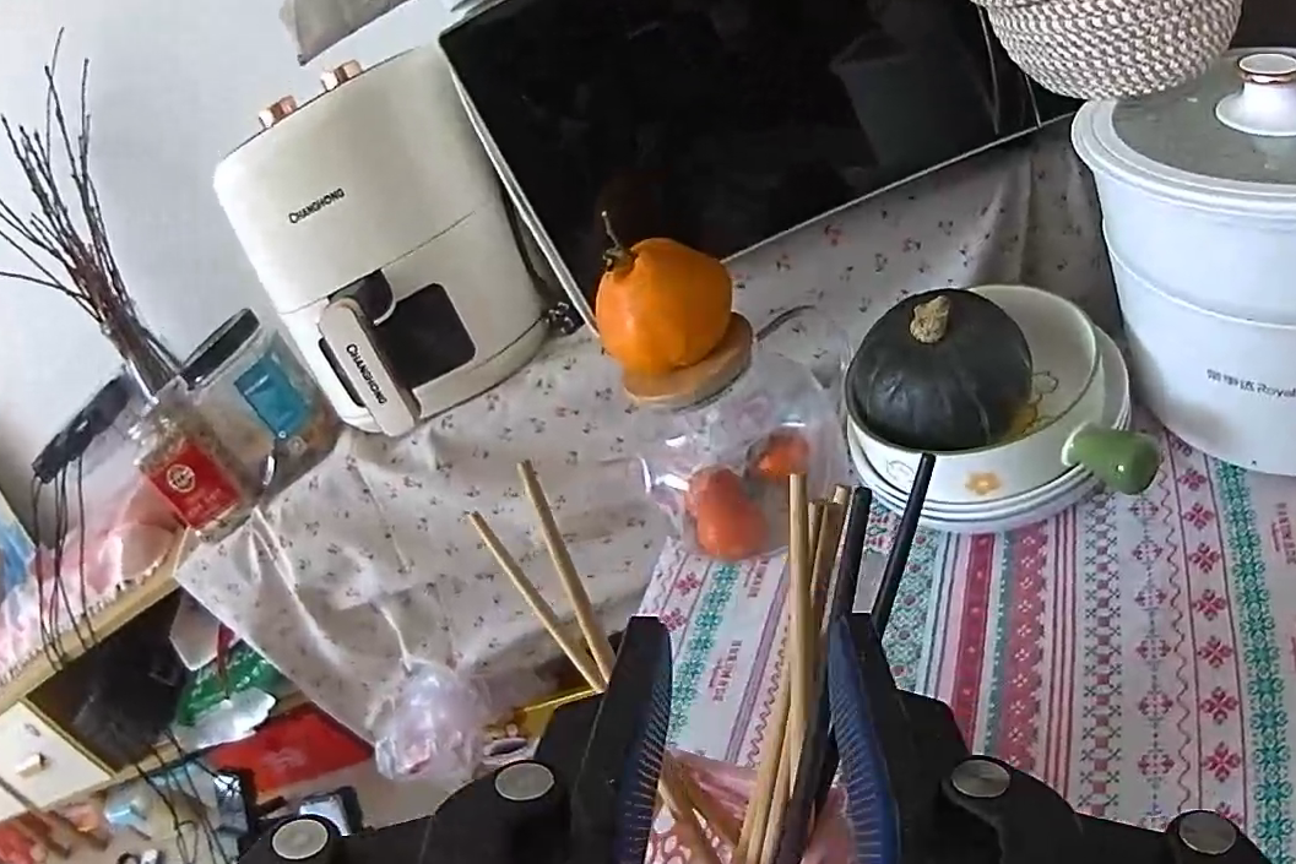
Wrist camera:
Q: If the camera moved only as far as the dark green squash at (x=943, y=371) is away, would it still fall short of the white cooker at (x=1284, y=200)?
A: No.
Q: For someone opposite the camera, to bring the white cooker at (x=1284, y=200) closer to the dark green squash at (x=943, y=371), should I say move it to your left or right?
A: Right.
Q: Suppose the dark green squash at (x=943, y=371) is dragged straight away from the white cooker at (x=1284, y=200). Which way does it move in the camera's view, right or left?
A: Left.
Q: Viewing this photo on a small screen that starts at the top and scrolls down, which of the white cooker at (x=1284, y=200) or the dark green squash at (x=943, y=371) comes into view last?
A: The dark green squash.
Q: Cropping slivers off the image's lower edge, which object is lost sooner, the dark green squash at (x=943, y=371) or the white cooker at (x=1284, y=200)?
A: The dark green squash.
